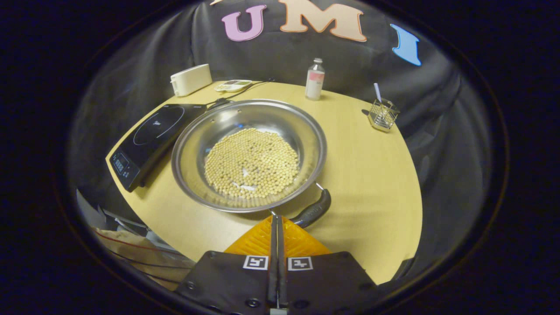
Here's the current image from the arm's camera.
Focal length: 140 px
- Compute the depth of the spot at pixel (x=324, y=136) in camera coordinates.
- 24.1 cm
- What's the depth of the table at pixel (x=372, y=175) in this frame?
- 28.3 cm
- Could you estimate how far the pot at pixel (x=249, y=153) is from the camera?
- 28.6 cm
